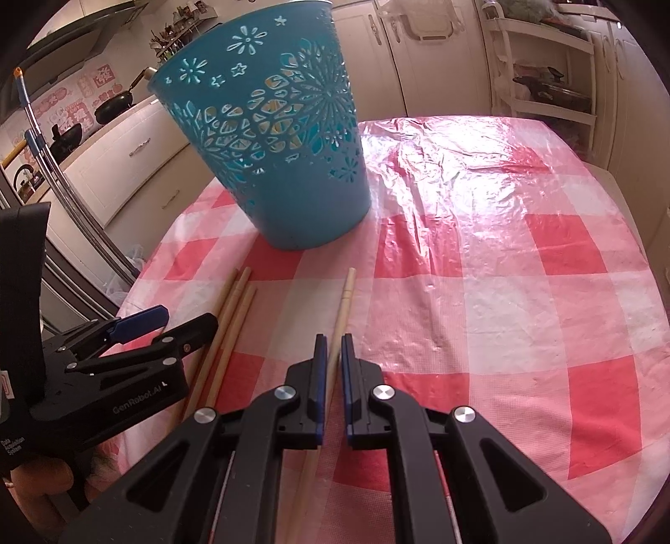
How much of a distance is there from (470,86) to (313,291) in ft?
3.476

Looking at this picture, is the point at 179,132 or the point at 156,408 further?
the point at 179,132

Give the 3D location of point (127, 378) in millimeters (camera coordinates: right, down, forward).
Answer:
(-90, 43, 78)

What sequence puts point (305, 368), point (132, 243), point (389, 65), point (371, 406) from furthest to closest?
point (132, 243)
point (389, 65)
point (305, 368)
point (371, 406)

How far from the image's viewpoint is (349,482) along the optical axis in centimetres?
8.7

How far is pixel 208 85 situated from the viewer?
86mm

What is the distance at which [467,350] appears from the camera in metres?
0.109

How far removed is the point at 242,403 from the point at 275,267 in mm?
101

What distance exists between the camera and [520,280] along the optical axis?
0.392 feet

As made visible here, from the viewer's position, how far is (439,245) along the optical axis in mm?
154

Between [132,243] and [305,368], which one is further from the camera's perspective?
[132,243]

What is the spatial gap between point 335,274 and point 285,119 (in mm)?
98

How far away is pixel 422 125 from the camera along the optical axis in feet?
0.887

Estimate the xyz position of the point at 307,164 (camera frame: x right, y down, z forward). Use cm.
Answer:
(-1.6, -6.6, 13.7)

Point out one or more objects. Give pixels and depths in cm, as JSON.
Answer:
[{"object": "single chopstick", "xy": [342, 306], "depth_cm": 14.8}]

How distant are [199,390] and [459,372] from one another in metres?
0.149

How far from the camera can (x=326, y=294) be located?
0.517ft

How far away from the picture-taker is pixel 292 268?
18.2 centimetres
